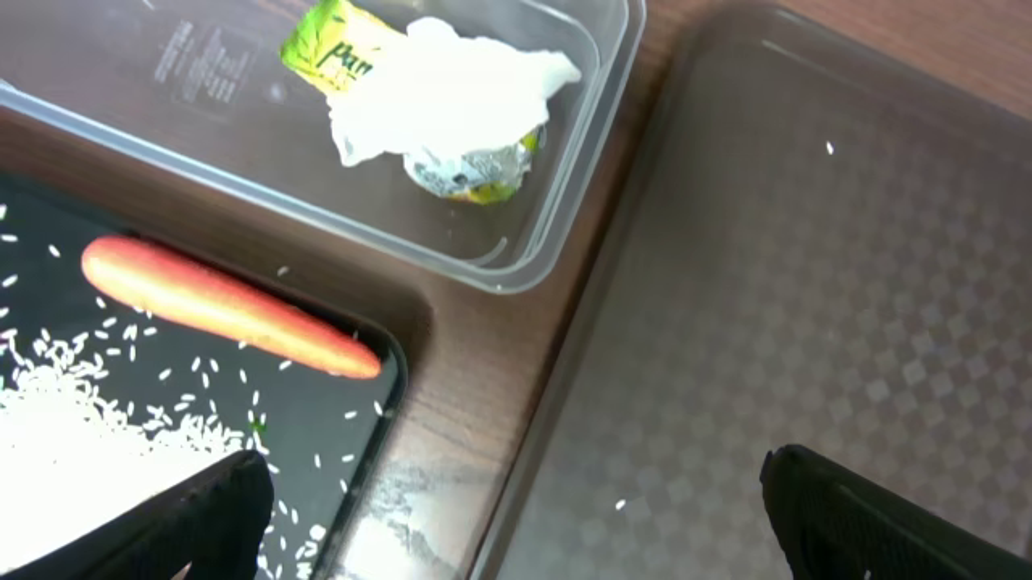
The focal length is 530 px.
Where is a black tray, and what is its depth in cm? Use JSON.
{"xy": [307, 400], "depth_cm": 25.6}
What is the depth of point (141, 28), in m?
0.268
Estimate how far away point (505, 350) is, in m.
0.272
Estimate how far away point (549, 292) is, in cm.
27.7
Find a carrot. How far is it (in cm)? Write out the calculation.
Pixel: (155, 281)
Endpoints: (83, 253), (379, 362)
Size in pixels = sqrt((379 - 83)^2 + (362 - 253)^2) = 315 px
Real size ≈ 13.7 cm
Distance from the camera = focal length * real size / size in pixels = 530 * 13.7 / 315 = 23.1 cm
